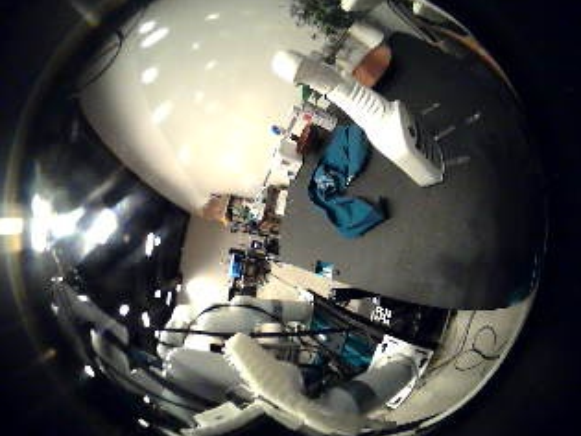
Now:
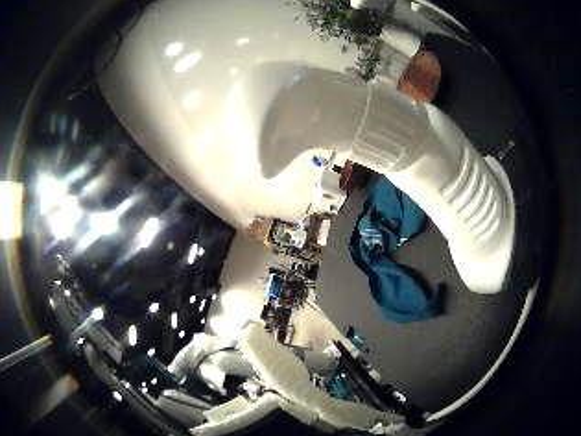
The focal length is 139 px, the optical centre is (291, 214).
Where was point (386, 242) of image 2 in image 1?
[337, 183]
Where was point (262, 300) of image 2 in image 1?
[227, 282]
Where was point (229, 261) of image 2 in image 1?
[187, 248]
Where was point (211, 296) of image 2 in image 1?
[175, 288]
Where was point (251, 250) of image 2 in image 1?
[208, 235]
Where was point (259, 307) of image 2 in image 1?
[225, 290]
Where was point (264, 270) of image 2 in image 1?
[223, 254]
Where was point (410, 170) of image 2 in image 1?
[334, 90]
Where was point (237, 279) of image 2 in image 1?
[197, 267]
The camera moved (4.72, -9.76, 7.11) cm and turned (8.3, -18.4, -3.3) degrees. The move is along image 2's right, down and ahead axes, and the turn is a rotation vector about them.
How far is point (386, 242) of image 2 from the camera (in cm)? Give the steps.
In image 1: (337, 183)
Lens distortion: too large to triangulate
Estimated depth ≈ 30.1 cm
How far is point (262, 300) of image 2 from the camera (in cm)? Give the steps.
In image 1: (227, 282)
Lens distortion: too large to triangulate
Estimated depth ≈ 471.6 cm
